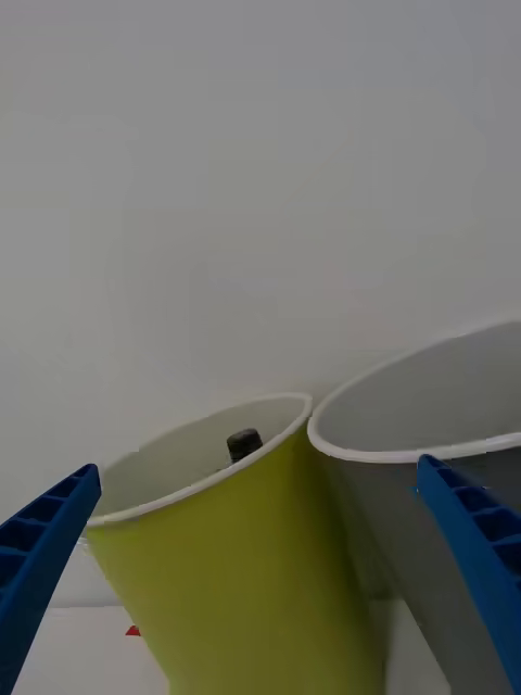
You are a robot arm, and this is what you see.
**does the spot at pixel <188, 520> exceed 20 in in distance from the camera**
no

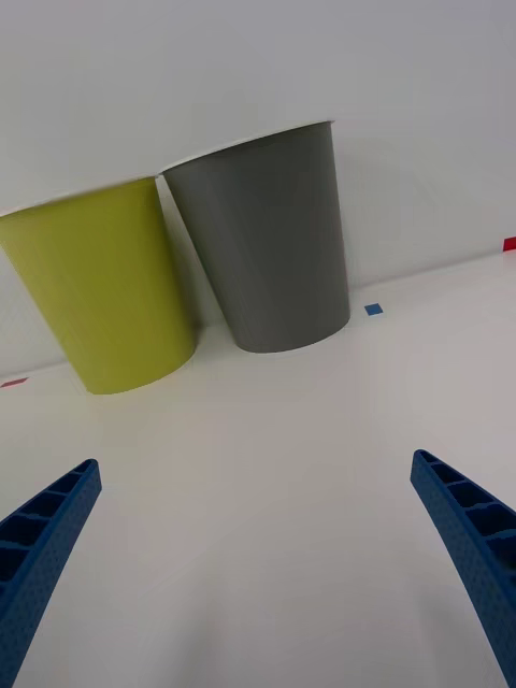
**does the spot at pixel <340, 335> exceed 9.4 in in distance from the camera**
yes

